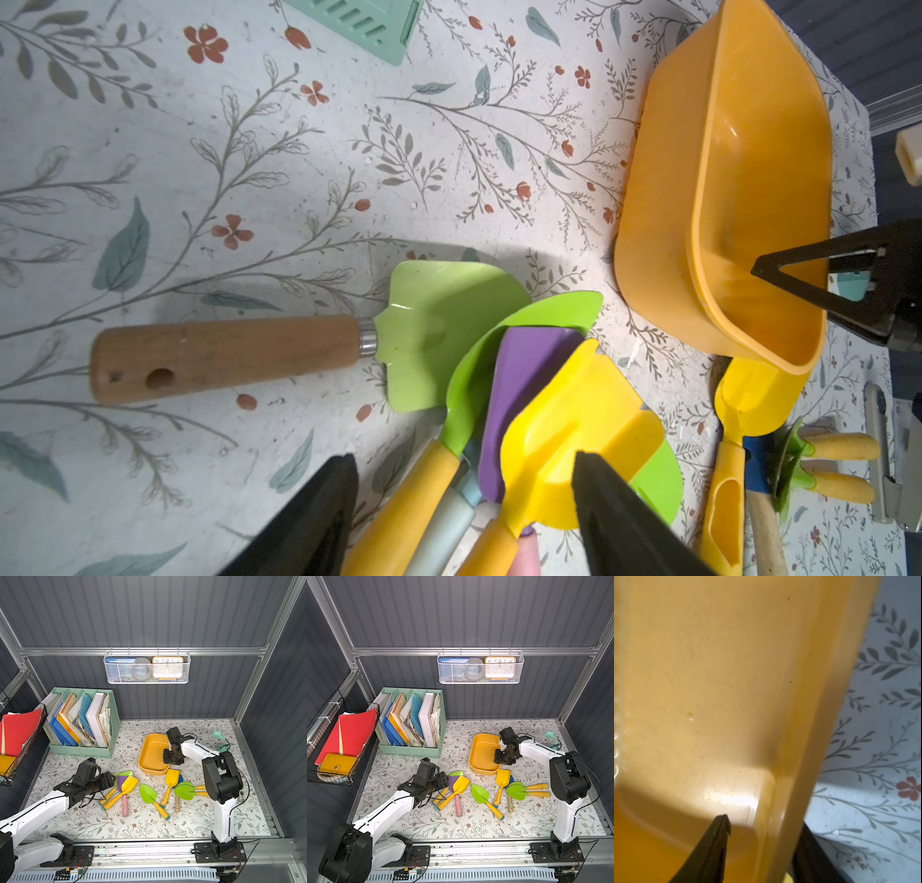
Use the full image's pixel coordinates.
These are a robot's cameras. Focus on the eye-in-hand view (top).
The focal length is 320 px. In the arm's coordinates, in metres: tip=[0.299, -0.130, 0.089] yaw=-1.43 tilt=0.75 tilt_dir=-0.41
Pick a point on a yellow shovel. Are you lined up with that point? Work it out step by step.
Yellow shovel: pixel (574, 433)
Going straight down, the gripper lands at: (393, 416)
Gap right in the picture ~ 0.086 m
Gap up in the picture ~ -0.009 m
Picture right, in the arm's axes = (cos(yaw), sin(yaw)) = (cos(-1.43), sin(-1.43)) = (0.140, -0.990)
Picture up, in the arm's axes = (-sin(yaw), cos(yaw)) = (0.990, 0.140)
Move = gap right * picture right + gap up * picture up = 0.086 * (0.140, -0.990) + (-0.009) * (0.990, 0.140) = (0.003, -0.086) m
Goal = tip + move = (0.299, -0.130) + (0.003, -0.086) = (0.302, -0.216) m
Distance to move = sqrt(0.003**2 + (-0.086)**2) = 0.086 m
Lined up (within 0.02 m)? 0.086 >= 0.02, so no
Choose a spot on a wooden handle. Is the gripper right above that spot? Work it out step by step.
Wooden handle: pixel (224, 354)
Going straight down, the gripper lands at: (393, 416)
Gap right in the picture ~ -0.068 m
Gap up in the picture ~ 0.031 m
Picture right, in the arm's axes = (cos(yaw), sin(yaw)) = (cos(-1.43), sin(-1.43)) = (0.140, -0.990)
Picture up, in the arm's axes = (-sin(yaw), cos(yaw)) = (0.990, 0.140)
Move = gap right * picture right + gap up * picture up = -0.068 * (0.140, -0.990) + 0.031 * (0.990, 0.140) = (0.021, 0.072) m
Goal = tip + move = (0.299, -0.130) + (0.021, 0.072) = (0.320, -0.058) m
Distance to move = sqrt(0.021**2 + 0.072**2) = 0.075 m
Lined up (within 0.02 m)? 0.075 >= 0.02, so no
